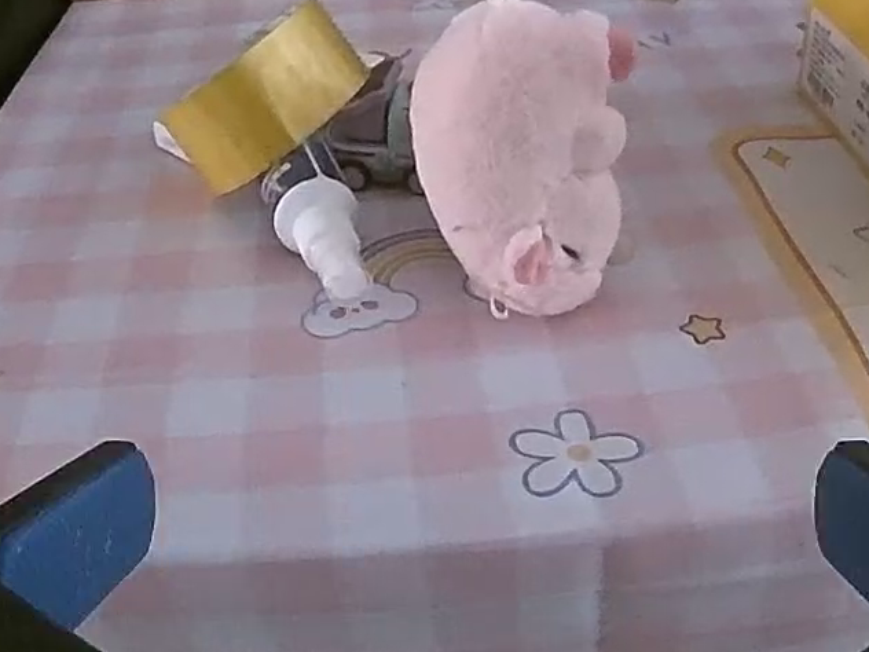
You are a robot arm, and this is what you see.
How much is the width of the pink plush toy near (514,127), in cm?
6.9 cm
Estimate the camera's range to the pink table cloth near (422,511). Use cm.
30.0 cm
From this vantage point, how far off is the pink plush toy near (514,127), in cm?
34.8 cm
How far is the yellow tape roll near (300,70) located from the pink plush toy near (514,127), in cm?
10.7 cm
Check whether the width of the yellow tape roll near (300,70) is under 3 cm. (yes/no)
No
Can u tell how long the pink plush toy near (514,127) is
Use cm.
10.9 cm
